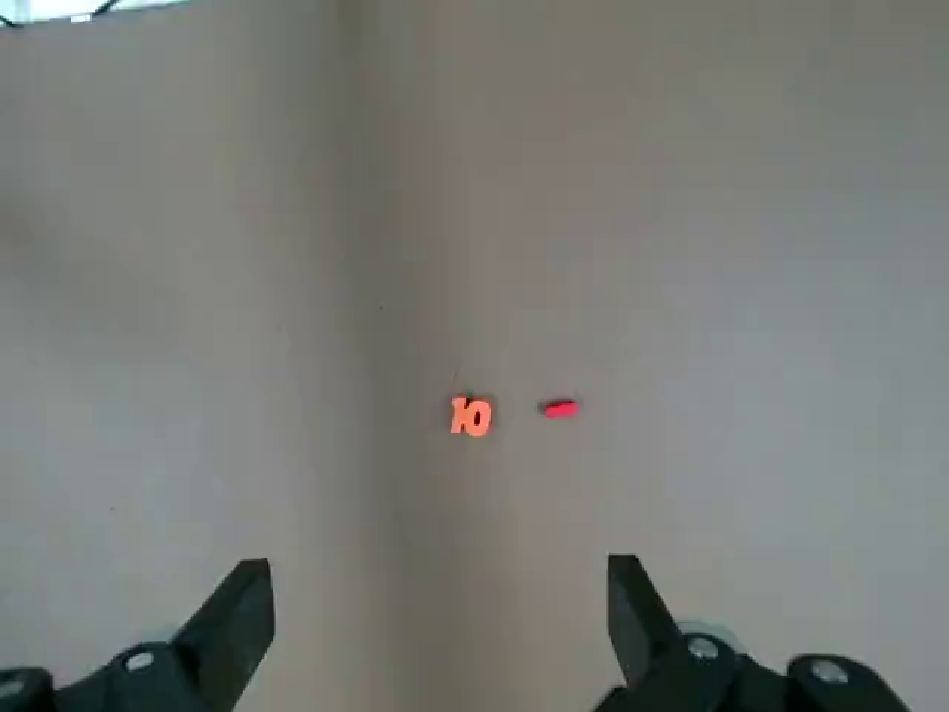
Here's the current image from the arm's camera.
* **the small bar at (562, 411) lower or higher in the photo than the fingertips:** higher
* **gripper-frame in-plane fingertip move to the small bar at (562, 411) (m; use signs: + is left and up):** (-0.093, -0.047)
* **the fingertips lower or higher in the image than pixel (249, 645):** higher
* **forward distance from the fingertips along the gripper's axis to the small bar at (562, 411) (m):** 0.419
